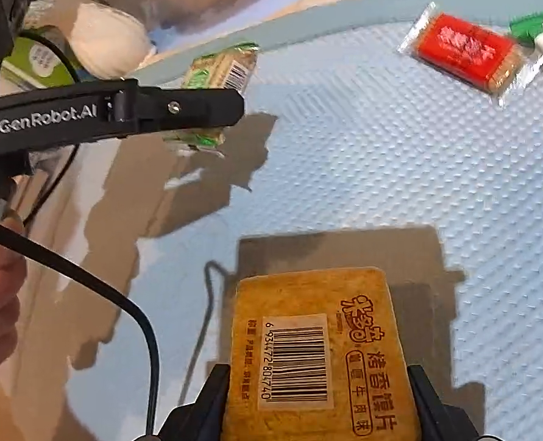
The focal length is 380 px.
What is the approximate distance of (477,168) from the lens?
0.168m

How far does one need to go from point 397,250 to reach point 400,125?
7.6 cm

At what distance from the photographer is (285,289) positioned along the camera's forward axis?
114 millimetres

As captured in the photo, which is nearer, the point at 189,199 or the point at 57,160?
the point at 189,199

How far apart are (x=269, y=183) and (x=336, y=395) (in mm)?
165

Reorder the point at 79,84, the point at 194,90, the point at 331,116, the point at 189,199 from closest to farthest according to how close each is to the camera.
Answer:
the point at 79,84 → the point at 194,90 → the point at 331,116 → the point at 189,199

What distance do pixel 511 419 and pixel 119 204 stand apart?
1.091 ft

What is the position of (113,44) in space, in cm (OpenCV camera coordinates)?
(-20.3, -22.8, 40.8)

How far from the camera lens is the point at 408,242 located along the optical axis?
0.173 m

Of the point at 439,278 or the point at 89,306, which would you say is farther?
the point at 89,306

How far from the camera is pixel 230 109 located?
0.160 m

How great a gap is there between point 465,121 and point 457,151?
0.067 feet

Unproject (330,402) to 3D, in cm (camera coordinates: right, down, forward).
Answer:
(1.4, 4.5, 8.4)

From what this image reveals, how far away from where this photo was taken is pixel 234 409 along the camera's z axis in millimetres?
88

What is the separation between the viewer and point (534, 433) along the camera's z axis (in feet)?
0.348

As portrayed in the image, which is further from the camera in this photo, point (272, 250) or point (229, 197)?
point (229, 197)

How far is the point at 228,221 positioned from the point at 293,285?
13.2 cm

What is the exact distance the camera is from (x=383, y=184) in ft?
0.626

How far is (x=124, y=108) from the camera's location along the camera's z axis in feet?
0.356

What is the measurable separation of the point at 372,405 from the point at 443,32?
0.213 meters

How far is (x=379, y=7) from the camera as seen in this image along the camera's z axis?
234 millimetres

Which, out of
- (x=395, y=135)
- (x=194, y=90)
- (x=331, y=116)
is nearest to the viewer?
(x=194, y=90)

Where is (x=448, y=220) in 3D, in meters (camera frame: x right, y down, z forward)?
(0.085, -0.002, 0.166)
